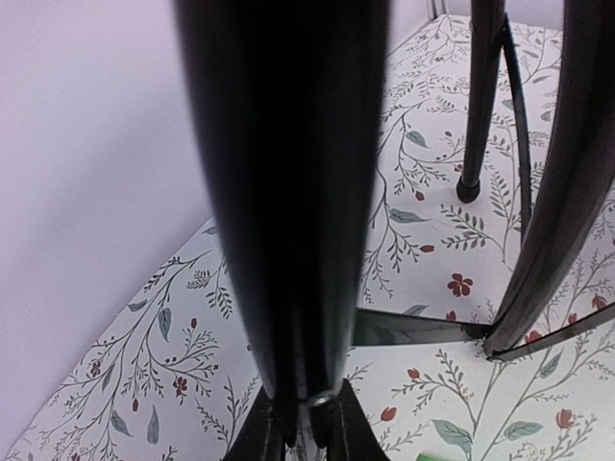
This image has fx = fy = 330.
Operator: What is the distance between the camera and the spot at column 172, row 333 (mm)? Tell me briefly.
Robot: About 245 millimetres.
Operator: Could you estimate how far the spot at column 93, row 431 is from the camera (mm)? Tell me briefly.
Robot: Depth: 203 millimetres.
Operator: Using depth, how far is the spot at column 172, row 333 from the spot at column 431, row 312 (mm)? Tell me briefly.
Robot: roughly 199 millimetres
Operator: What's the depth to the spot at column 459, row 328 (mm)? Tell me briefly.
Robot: Approximately 179 millimetres.
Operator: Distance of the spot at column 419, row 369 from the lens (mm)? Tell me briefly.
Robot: The spot at column 419, row 369 sits about 171 millimetres away.
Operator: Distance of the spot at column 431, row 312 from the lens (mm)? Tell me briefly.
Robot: 190 millimetres or so.
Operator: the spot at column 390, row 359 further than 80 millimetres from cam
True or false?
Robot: True
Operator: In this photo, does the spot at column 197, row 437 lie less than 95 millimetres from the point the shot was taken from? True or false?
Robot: False
